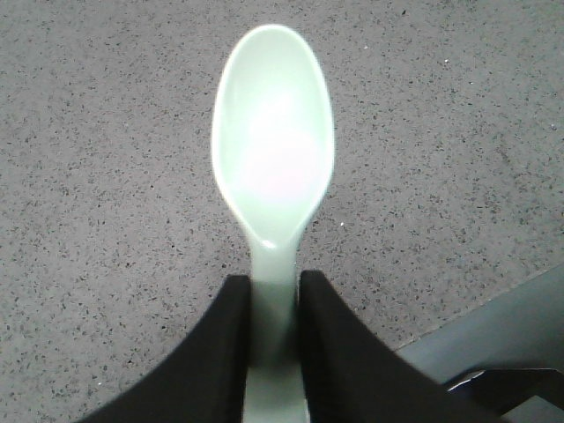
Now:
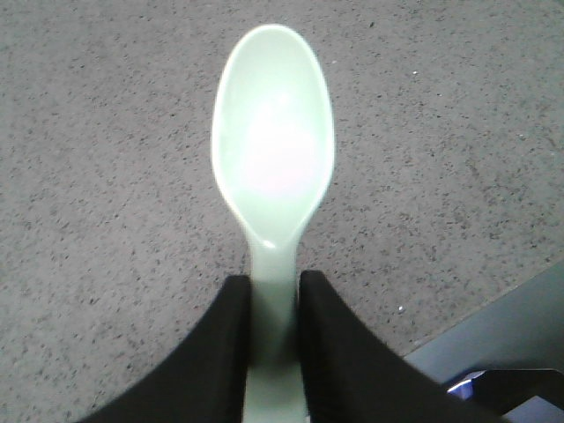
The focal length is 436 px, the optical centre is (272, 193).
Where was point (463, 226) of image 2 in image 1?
[492, 211]
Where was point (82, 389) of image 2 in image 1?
[113, 352]
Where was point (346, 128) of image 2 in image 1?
[377, 111]
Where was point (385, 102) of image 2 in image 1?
[417, 88]
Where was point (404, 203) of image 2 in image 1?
[434, 186]
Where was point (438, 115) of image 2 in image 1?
[469, 103]
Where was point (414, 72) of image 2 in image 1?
[446, 60]
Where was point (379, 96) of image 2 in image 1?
[410, 82]
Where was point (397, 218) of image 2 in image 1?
[427, 200]
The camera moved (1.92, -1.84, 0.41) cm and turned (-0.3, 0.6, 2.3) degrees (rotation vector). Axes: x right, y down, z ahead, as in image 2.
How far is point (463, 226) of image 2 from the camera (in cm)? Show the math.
In image 1: (492, 211)
Lens distortion: small
With the camera's turn undone = (492, 211) rotated by (0.3, -0.6, -2.3) degrees = (487, 200)
Shift in y = 200 − 226 = -26 px
Pixels from centre = 200 − 193 = 7 px
Depth = (focal length × move down − pixels from centre × move ahead) ÷ shift = (436 × (-1.84) − 7 × 0.41) ÷ (-26) = (-802.24 − 2.87) ÷ (-26) = -805.11 ÷ (-26) = 31.0 cm
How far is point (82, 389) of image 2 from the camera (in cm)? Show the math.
In image 1: (113, 352)
Lens distortion: small
With the camera's turn undone = (113, 352) rotated by (0.3, -0.6, -2.3) degrees = (115, 356)
Shift in x = 115 − 82 = 33 px
Pixels from centre = 115 − 272 = -157 px
Depth = (focal length × move right − pixels from centre × move ahead) ÷ shift = (436 × 1.92 − (-157) × 0.41) ÷ 33 = (837.12 − (-64.37)) ÷ 33 = 901.49 ÷ 33 = 27.3 cm
